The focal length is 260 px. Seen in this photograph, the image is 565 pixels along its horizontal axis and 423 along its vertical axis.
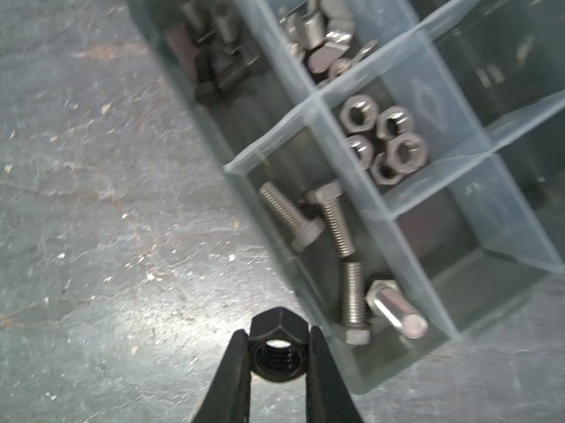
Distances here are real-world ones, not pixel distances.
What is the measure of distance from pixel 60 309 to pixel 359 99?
27.0 centimetres

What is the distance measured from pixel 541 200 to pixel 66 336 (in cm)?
37.2

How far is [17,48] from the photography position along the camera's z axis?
0.631 ft

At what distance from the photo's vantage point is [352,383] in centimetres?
15.5

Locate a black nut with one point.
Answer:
[277,352]

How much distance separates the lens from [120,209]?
19.8cm

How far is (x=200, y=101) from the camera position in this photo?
0.179 m

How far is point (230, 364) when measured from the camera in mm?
76

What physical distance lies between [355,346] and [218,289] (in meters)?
0.105

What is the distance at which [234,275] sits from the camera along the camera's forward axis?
199 millimetres

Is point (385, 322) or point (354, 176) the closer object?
point (354, 176)

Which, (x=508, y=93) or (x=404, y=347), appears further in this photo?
(x=508, y=93)

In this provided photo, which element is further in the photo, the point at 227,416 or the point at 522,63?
the point at 522,63

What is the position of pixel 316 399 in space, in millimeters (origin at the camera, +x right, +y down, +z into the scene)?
(9, 46, 70)

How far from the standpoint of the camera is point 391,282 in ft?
0.616

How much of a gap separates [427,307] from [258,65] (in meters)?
0.177

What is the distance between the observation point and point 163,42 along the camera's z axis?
191 millimetres

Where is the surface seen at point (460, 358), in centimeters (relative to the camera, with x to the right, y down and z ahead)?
(13.4, 10.4, 20.1)
